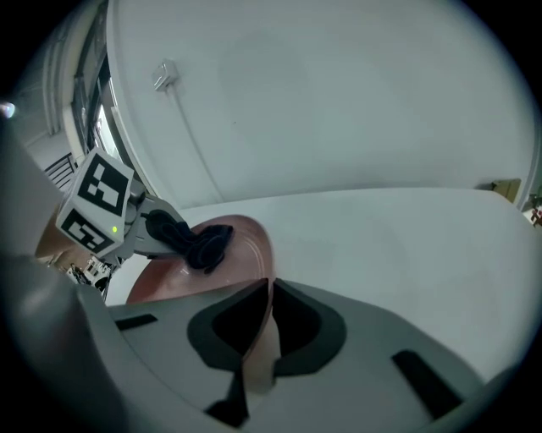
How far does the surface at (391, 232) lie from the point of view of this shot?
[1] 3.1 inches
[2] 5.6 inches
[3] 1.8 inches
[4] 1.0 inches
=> 2
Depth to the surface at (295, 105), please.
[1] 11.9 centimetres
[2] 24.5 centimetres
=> 2
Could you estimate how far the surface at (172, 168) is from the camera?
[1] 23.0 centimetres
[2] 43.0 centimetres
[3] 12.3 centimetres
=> 2
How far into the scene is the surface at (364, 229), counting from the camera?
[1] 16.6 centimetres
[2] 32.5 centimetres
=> 1
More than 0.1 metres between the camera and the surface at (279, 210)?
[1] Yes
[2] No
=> 1
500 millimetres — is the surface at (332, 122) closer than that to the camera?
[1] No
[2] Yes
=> 2
